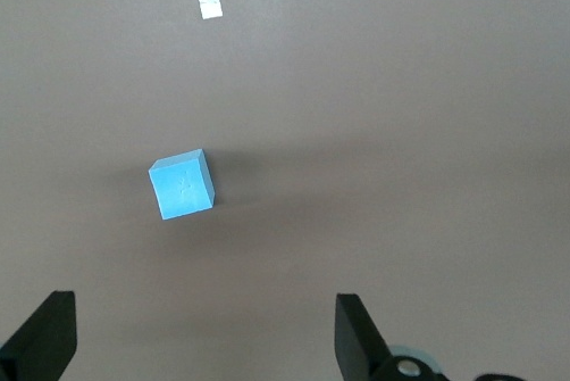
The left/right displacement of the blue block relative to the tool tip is 55 mm left.
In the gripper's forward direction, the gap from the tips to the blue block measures 349 mm.
